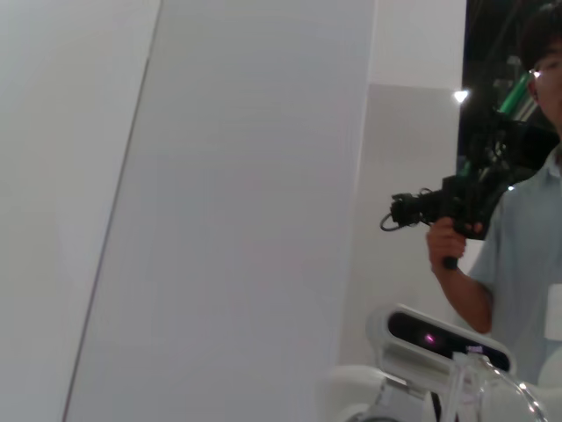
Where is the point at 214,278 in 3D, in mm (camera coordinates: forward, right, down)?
(863, -98, 105)

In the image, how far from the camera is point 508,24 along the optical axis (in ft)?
15.18

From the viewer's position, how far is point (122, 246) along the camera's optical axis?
0.88 metres

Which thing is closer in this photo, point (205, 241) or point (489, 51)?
point (205, 241)

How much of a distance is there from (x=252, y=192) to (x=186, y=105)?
0.634 ft

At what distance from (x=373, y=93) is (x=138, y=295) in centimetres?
148.8

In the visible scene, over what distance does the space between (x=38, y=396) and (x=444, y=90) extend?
1825 millimetres

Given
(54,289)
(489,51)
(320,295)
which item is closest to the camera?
(54,289)

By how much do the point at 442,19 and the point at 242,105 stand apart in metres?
1.54

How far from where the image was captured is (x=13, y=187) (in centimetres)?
62.0

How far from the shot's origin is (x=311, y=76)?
0.95 metres

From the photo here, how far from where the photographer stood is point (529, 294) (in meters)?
1.12

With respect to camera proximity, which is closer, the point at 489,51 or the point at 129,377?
the point at 129,377

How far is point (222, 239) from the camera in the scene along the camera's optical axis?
880mm

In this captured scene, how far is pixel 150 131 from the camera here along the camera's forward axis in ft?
3.02

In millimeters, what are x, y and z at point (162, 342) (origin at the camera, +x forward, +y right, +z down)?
(835, -174, 201)

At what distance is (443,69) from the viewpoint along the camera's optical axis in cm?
211.4
